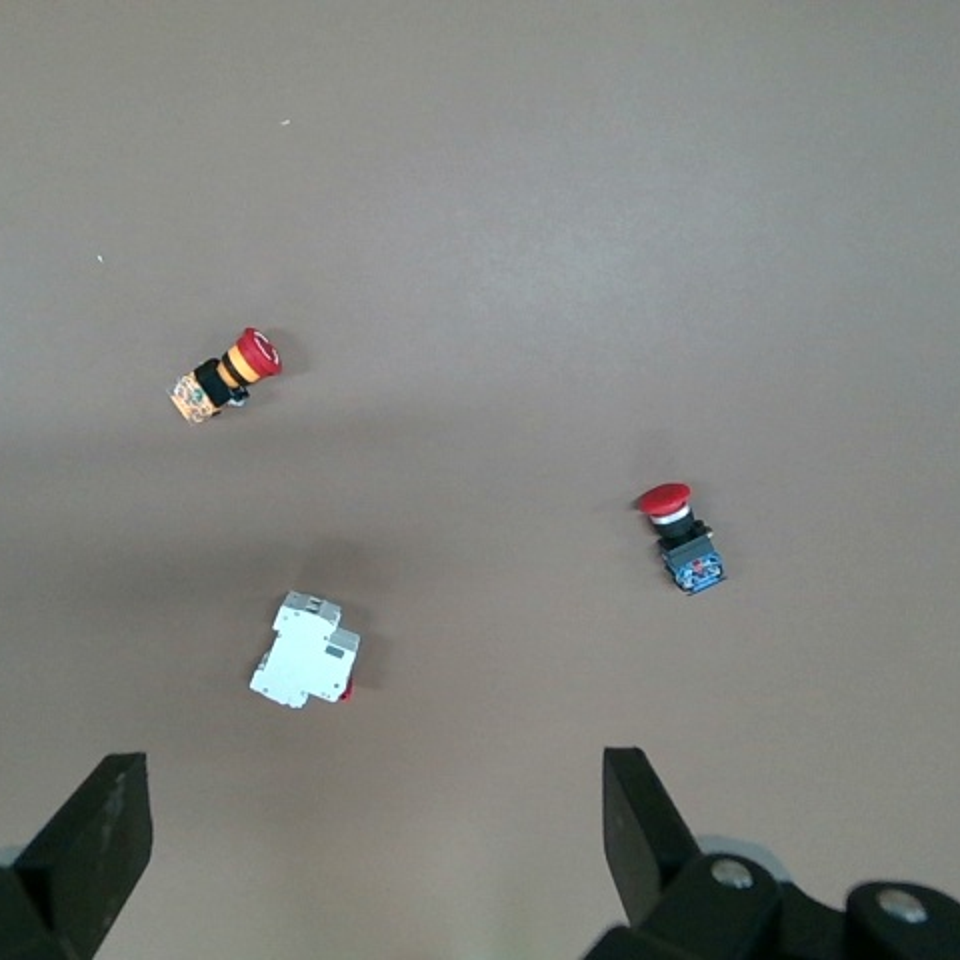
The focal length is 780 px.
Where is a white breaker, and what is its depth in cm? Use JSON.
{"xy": [309, 661], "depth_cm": 58.2}
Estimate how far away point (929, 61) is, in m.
0.524
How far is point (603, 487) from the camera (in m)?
0.587
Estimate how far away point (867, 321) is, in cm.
55.8
